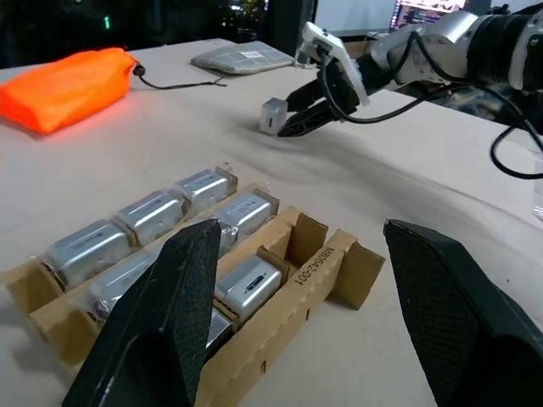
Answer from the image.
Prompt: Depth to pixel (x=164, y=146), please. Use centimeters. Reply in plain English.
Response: The distance between the lens and pixel (x=164, y=146) is 40.0 cm.

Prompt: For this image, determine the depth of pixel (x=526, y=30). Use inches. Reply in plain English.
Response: Pixel (x=526, y=30) lies at roughly 11.0 in from the camera.

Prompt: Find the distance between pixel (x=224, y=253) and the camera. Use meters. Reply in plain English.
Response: Looking through the camera, pixel (x=224, y=253) is about 0.219 m away.

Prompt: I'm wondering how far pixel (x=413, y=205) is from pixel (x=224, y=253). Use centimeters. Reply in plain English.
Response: Going straight from pixel (x=224, y=253) to pixel (x=413, y=205) covers 23.4 cm.

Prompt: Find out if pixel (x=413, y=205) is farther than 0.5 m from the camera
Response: No

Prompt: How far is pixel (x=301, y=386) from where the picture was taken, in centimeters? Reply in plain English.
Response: The distance from the camera to pixel (x=301, y=386) is 19.5 cm.

